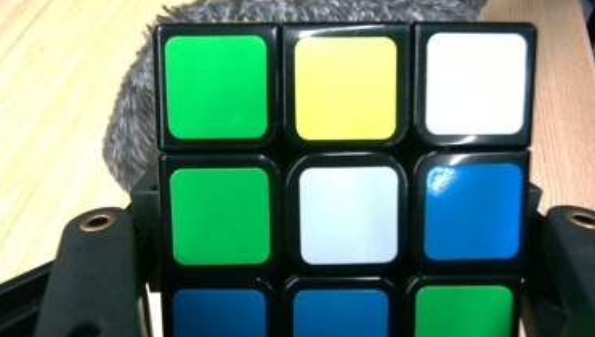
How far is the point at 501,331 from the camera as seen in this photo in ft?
0.229

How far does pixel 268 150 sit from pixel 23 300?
0.055 metres

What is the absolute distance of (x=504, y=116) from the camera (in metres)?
0.065

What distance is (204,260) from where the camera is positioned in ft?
0.226

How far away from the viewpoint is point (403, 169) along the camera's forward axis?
0.067m

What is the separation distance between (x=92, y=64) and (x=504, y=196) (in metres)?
0.314

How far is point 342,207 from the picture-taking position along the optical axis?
68mm

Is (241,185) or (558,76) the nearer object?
(241,185)

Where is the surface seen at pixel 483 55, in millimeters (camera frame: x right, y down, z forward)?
(34, -21, 64)

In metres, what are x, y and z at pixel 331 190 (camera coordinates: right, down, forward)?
(0.006, 0.004, 0.067)

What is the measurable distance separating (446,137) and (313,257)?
0.034m

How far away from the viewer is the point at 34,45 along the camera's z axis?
31.0 cm

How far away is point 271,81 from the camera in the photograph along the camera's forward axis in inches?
2.51

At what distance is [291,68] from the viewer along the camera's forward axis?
0.063 m

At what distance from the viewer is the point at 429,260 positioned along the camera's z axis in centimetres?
6.9

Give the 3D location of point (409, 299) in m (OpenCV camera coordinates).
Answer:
(0.022, 0.026, 0.069)

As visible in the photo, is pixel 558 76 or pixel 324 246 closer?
pixel 324 246

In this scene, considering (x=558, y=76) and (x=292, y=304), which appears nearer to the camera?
(x=292, y=304)

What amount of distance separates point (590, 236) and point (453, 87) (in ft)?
0.125

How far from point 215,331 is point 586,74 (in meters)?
0.245
